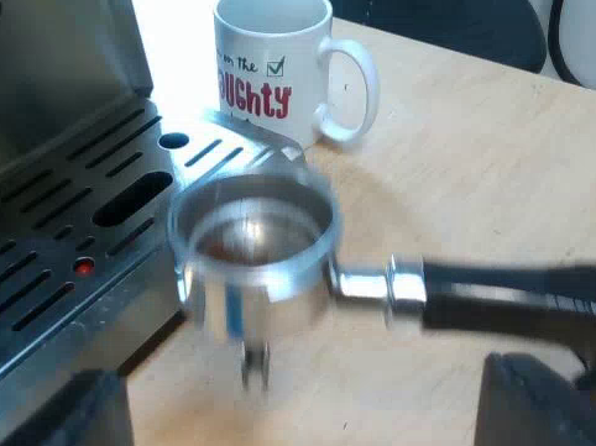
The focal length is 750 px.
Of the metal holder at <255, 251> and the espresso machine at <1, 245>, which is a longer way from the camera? The espresso machine
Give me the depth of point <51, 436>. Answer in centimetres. 9.1 cm
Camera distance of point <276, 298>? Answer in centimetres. 25.2 cm
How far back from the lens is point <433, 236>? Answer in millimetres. 479 mm
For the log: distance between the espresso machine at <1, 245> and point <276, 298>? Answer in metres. 0.194 m
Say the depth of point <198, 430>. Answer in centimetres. 36.3 cm
